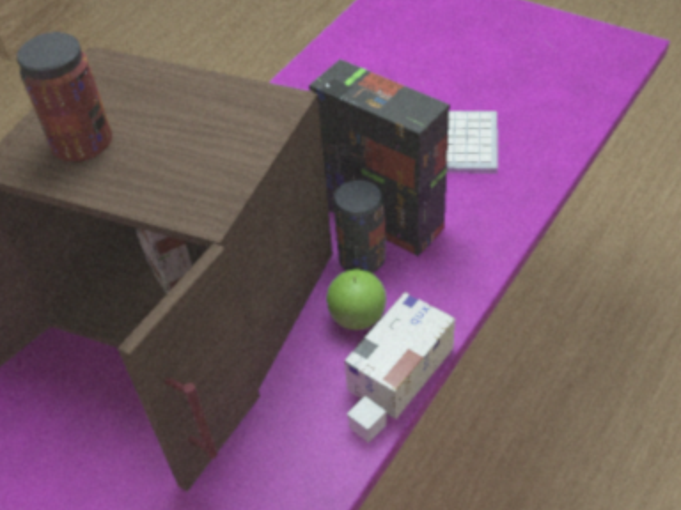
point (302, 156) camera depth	1.040 metres.
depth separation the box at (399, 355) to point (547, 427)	0.867 metres.
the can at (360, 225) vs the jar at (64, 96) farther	The can.
